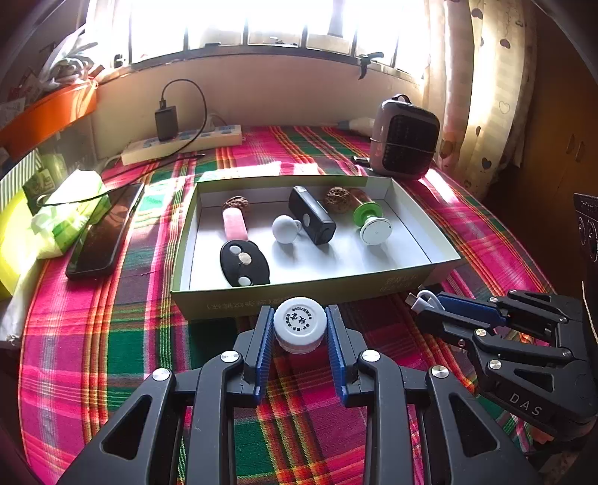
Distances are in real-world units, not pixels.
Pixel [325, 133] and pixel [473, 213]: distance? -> Around 38.1 cm, point to point.
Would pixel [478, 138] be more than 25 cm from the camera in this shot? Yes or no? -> Yes.
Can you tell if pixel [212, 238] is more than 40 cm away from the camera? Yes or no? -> No.
